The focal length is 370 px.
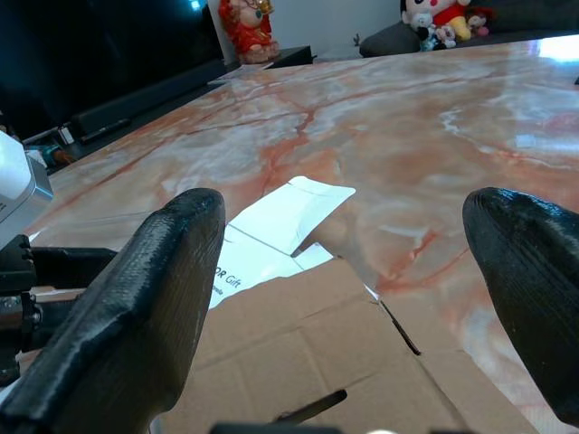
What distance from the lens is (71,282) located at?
23.0cm

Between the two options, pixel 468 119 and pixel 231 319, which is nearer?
pixel 231 319

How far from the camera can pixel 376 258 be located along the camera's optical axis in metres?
0.238

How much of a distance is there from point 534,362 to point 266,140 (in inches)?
16.28

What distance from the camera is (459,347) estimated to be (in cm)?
16.9

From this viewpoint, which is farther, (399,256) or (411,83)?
(411,83)

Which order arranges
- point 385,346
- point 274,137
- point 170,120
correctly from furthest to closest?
point 170,120 > point 274,137 > point 385,346

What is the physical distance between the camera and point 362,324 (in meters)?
0.167

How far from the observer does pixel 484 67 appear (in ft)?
1.695

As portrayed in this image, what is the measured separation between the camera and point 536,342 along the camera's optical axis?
0.073 metres

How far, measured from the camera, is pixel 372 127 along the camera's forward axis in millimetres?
422

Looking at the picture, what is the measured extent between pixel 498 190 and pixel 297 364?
10.9 cm

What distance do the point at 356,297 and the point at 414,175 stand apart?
16.9cm

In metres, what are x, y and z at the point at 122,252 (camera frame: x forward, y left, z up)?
(0.065, 0.029, -0.007)

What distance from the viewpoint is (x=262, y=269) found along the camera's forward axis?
0.707ft

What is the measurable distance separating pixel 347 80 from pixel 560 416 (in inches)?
24.04

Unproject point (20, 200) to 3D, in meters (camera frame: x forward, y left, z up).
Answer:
(0.150, 0.109, 0.005)

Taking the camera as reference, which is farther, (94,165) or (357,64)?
(357,64)

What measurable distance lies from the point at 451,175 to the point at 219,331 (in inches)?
8.89

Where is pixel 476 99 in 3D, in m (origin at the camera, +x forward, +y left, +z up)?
(0.423, -0.219, 0.130)

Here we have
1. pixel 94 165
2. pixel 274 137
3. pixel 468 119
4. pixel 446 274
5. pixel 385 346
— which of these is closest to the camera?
pixel 385 346

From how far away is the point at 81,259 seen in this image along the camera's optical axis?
23.0cm

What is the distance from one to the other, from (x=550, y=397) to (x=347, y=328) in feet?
0.328
